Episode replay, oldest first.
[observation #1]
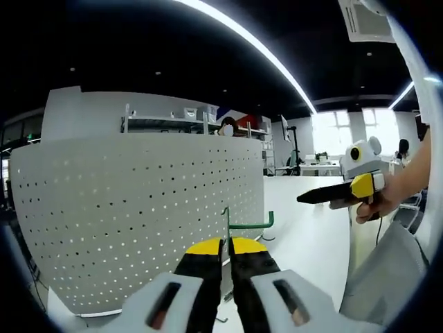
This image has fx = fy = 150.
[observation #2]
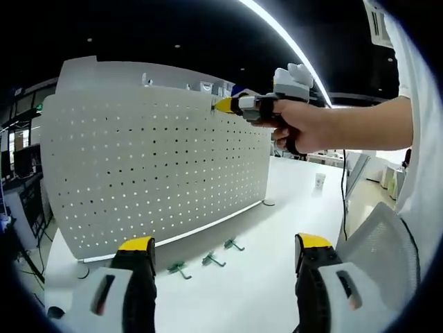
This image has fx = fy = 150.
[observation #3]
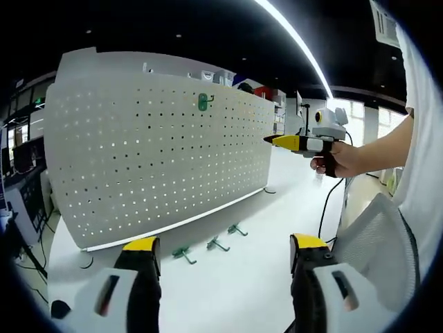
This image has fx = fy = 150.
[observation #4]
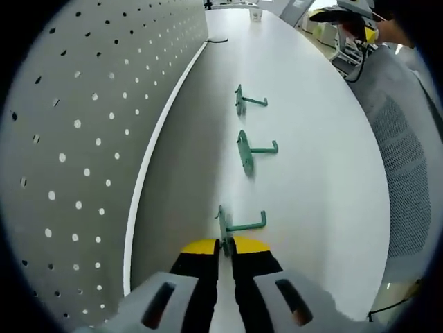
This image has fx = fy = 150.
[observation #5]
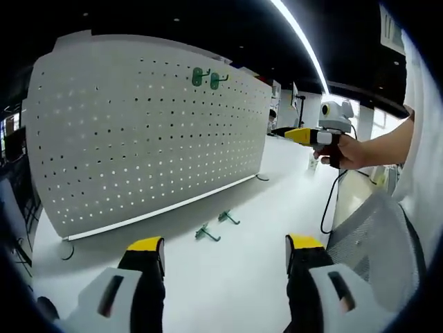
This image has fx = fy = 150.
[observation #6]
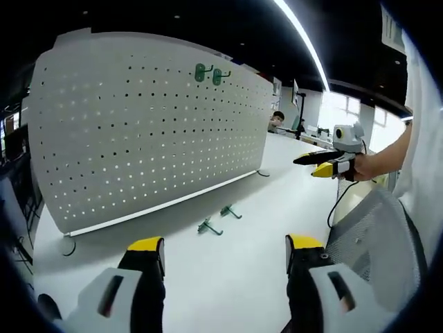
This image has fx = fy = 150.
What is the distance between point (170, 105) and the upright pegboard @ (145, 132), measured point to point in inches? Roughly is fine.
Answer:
3
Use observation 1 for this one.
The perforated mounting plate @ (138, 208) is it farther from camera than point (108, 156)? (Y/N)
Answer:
Y
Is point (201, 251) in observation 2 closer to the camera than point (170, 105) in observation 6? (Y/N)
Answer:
N
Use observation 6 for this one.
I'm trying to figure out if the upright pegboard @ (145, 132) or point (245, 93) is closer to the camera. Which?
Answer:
upright pegboard @ (145, 132)
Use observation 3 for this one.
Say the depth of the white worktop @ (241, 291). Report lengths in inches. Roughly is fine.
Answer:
8
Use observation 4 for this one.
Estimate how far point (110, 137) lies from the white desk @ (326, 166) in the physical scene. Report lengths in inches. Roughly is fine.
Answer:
9
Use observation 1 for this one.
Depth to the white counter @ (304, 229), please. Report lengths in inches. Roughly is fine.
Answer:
20
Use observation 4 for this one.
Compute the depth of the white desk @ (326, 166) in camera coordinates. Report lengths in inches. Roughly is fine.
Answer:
5
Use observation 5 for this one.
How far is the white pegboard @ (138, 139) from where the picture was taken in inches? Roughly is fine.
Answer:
9
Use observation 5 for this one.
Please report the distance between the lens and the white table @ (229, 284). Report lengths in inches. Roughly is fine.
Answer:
7
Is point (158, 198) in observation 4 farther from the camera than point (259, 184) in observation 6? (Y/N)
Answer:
N
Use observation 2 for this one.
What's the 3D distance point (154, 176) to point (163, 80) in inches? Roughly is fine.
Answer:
114
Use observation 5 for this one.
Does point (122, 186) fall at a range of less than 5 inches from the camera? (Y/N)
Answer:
N
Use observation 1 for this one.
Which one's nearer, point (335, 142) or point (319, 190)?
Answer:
point (319, 190)
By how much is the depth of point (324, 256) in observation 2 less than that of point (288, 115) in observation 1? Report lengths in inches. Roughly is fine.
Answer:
194
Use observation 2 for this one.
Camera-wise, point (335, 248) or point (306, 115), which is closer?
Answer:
point (306, 115)
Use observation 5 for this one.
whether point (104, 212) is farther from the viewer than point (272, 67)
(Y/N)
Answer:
N
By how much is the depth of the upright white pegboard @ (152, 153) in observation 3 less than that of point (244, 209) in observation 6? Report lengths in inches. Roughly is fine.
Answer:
4
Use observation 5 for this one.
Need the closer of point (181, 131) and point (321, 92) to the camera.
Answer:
point (181, 131)
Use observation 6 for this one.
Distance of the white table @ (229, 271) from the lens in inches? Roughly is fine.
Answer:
8
